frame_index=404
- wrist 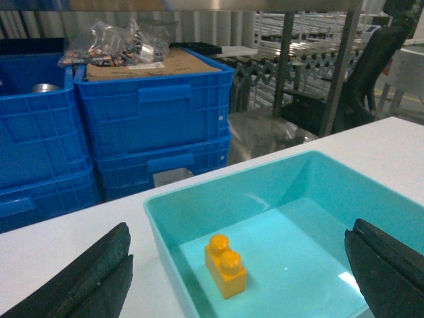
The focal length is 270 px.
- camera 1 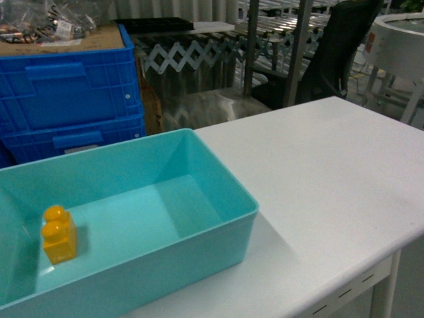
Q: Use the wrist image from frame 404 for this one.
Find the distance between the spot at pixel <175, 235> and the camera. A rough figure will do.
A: 396 mm
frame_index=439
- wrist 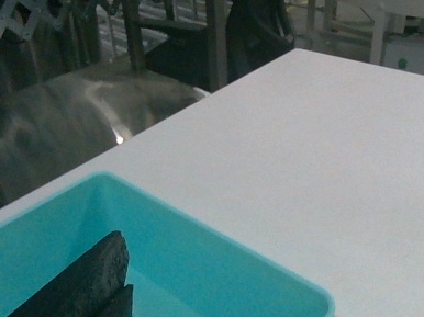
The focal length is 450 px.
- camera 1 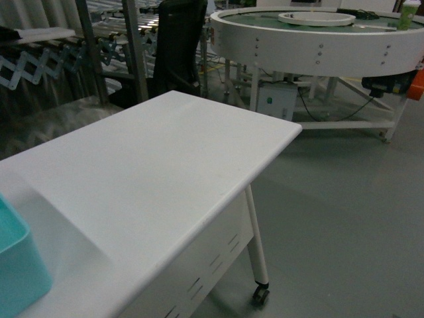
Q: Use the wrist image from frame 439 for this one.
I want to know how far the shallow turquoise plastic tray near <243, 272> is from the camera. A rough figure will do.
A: 310 mm
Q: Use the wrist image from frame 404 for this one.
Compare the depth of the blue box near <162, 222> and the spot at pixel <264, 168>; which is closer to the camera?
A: The blue box near <162, 222>
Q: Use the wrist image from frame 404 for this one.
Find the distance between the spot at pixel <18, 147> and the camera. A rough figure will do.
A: 442 mm
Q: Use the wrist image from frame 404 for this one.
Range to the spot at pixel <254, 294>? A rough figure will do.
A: 340 mm
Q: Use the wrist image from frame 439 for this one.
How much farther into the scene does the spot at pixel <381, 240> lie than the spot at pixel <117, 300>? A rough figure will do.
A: 346 mm
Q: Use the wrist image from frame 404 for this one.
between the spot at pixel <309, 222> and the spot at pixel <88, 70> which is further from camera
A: The spot at pixel <88, 70>
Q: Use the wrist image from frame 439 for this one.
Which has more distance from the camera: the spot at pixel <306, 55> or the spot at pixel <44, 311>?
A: The spot at pixel <306, 55>
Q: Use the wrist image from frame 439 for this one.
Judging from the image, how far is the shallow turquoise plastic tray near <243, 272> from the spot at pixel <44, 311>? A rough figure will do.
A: 242 mm
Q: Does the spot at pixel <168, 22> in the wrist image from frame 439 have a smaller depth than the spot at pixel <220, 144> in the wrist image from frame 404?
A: No
